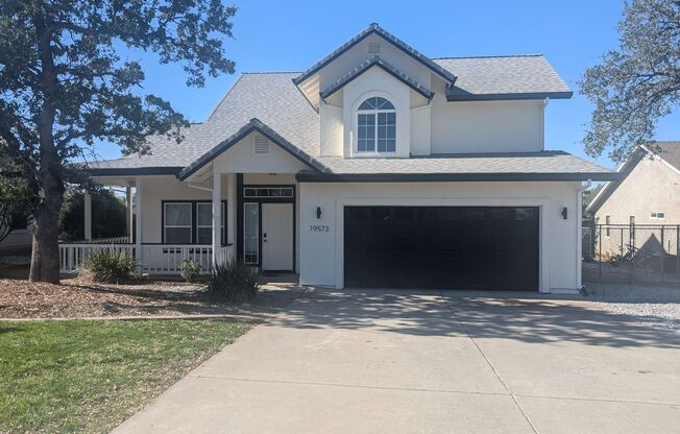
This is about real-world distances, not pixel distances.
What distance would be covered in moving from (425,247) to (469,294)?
1683 mm

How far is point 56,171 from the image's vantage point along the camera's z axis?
11273 millimetres

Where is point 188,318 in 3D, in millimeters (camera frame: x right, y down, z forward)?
(-2687, 1801, 8961)

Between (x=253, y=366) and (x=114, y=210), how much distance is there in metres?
24.7

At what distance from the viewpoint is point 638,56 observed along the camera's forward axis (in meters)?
15.2

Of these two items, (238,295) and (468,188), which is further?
(468,188)

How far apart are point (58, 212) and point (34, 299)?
109 inches

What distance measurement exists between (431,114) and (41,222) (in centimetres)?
1054

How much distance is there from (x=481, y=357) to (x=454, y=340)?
3.00 ft

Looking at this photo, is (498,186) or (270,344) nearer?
(270,344)

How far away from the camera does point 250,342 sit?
7465 mm

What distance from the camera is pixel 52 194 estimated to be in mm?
11500

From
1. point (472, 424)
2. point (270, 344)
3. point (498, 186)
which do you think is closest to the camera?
point (472, 424)

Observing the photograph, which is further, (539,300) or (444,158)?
(444,158)

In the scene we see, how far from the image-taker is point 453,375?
6098 millimetres

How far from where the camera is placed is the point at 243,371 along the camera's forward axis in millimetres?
6098

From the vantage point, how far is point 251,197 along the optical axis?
15.9 m

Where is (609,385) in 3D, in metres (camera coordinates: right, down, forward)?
(3.10, 1.94, 5.82)

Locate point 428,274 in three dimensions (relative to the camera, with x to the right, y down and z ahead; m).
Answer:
(2.29, 1.51, 13.16)

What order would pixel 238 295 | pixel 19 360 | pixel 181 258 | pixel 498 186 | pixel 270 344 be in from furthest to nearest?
pixel 181 258 → pixel 498 186 → pixel 238 295 → pixel 270 344 → pixel 19 360

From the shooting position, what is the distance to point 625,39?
15.5 metres

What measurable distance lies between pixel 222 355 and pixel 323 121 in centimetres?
945

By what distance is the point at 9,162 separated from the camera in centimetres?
1127
